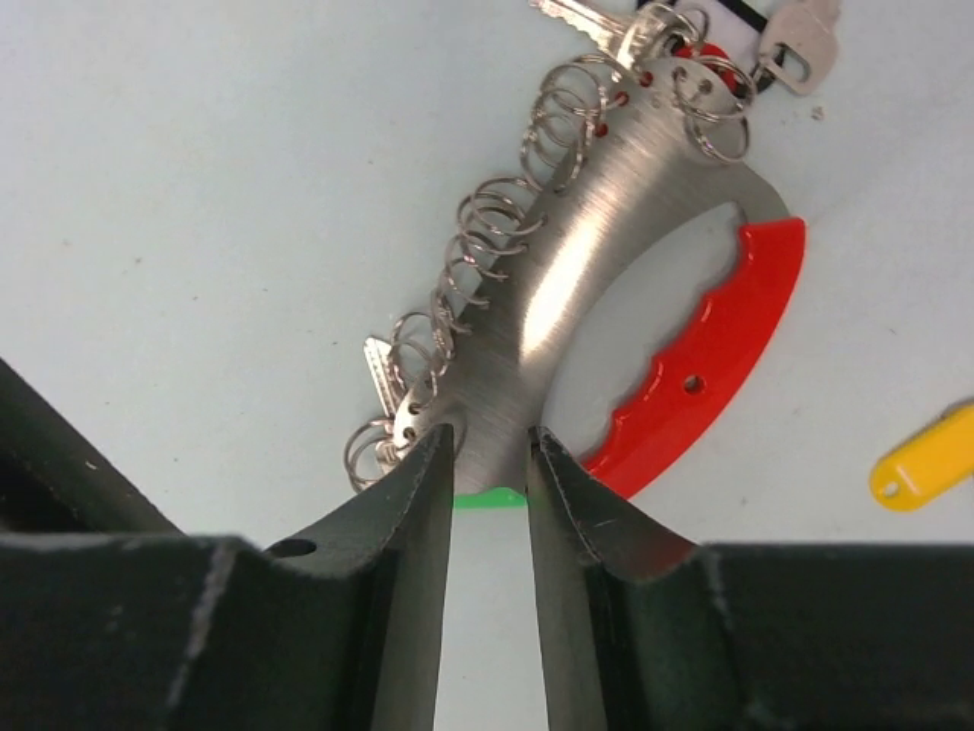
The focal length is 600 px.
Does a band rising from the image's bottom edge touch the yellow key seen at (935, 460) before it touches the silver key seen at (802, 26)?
yes
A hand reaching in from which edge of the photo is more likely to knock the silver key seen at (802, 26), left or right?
right
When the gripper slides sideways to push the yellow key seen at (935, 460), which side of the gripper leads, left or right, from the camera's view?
right
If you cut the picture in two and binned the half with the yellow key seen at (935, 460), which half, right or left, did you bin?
right
